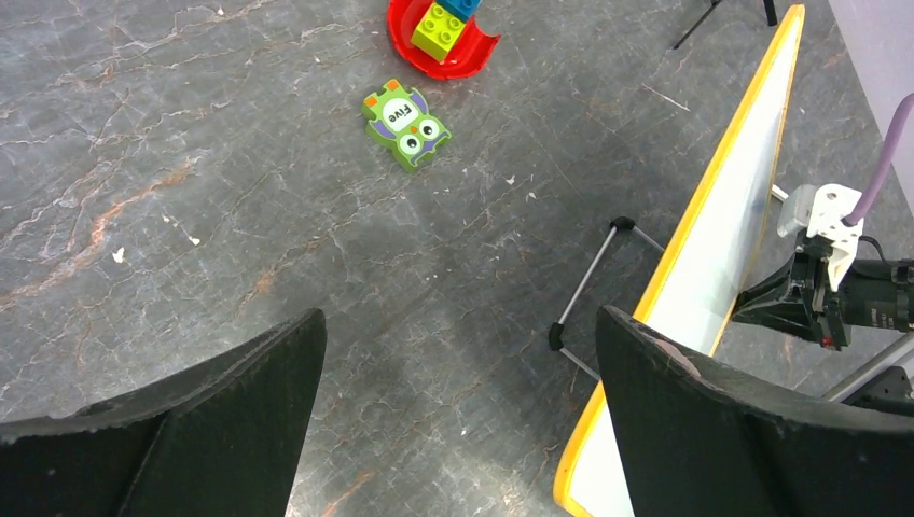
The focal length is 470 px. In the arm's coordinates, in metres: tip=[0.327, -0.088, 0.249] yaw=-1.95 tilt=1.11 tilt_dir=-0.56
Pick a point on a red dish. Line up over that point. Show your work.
Red dish: pixel (474, 47)
Where the gripper would land: (364, 338)
Offset right in the image ≈ 0.087 m
Offset up in the image ≈ 0.257 m
Image right, in the arm's axes = (cos(yaw), sin(yaw)) = (cos(-1.95), sin(-1.95)) = (-0.370, -0.929)
Image up, in the arm's axes = (-sin(yaw), cos(yaw)) = (0.929, -0.370)
Move = offset right · image right + offset up · image up = 0.087 · (-0.370, -0.929) + 0.257 · (0.929, -0.370) = (0.207, -0.176) m
Target = tip + move = (0.327, -0.088) + (0.207, -0.176) = (0.534, -0.264) m
Distance to move = √(0.207² + (-0.176)²) = 0.272 m
Lined up already (within 0.02 m)? 0.272 ≥ 0.02, so no
